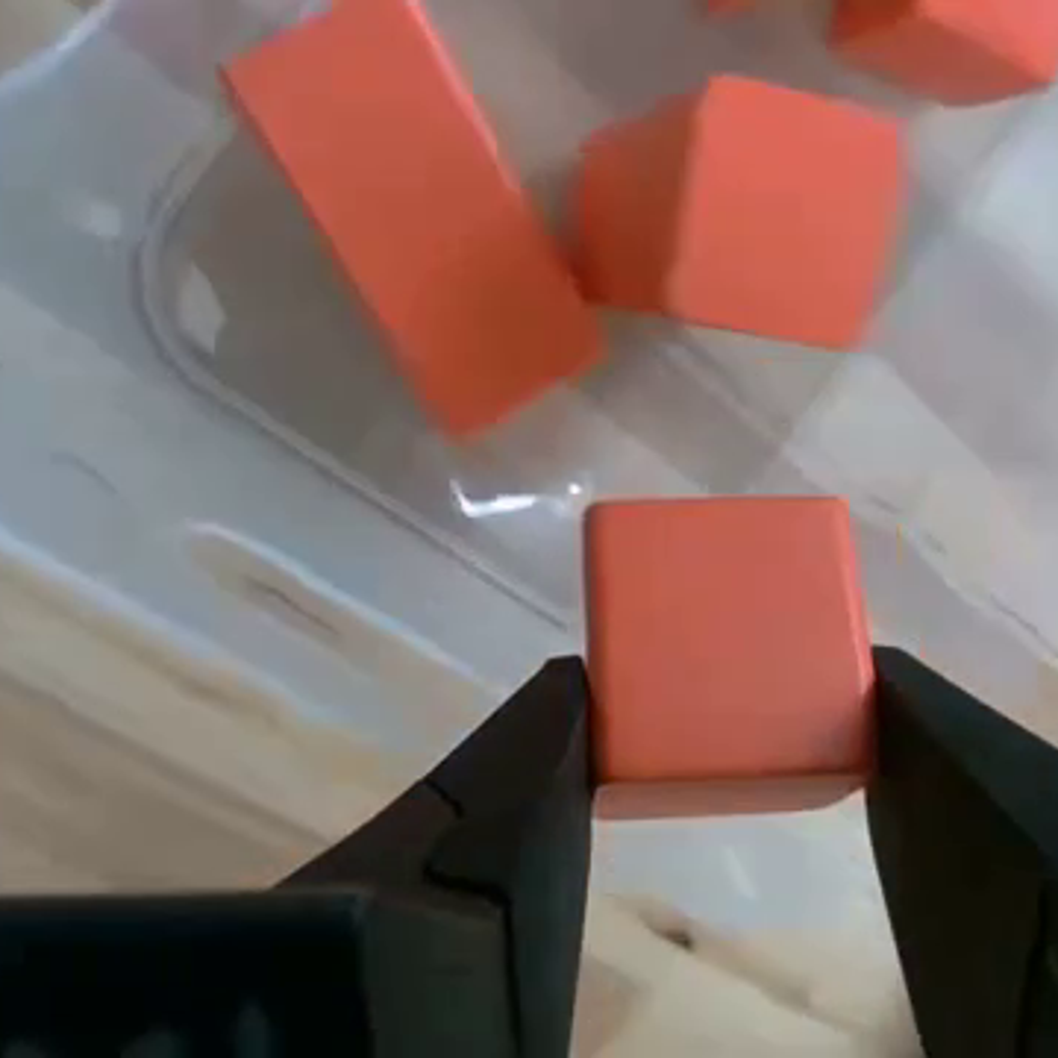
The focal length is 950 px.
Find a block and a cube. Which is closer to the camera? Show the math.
Block: pixel (357, 104), depth ≈ 13.1 cm
Cube: pixel (727, 621), depth ≈ 10.0 cm
Compare the depths: 10.0 < 13.1
Answer: cube
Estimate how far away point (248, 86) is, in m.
0.127
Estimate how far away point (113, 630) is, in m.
0.174
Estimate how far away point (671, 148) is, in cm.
12.1
